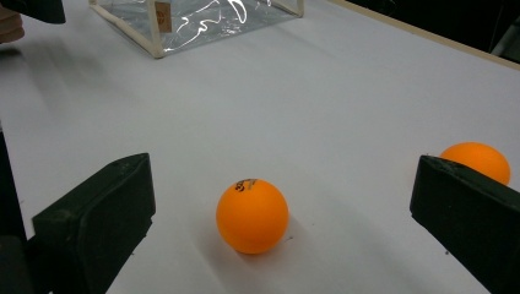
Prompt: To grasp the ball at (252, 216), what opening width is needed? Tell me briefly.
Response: Just about 3.8 centimetres.

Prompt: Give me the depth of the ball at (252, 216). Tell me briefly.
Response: 13.2 centimetres or so.

